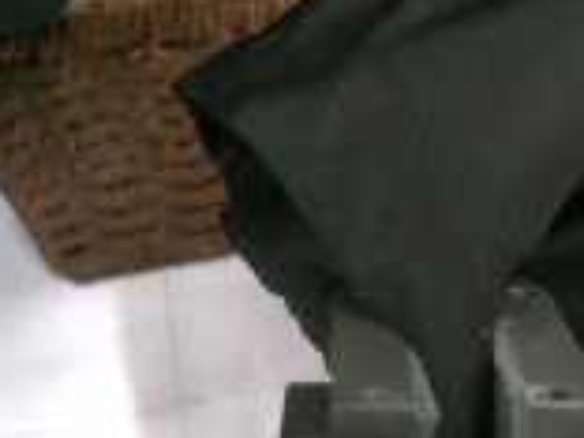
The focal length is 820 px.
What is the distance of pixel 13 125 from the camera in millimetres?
253

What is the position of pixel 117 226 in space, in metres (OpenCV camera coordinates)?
(-0.062, 0.003, 0.299)

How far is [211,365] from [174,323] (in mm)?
24

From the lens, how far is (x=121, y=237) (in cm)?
30.5

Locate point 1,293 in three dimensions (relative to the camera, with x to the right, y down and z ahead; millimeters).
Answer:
(-111, 30, 323)

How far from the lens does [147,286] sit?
318 millimetres

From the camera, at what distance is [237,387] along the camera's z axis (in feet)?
0.942

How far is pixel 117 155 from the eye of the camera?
27.3cm

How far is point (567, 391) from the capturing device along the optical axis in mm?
74

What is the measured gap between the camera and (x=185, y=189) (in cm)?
29.2

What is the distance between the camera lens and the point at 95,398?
291 mm

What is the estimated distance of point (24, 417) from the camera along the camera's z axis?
28.9cm

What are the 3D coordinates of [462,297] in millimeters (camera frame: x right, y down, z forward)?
(17, 8, 81)
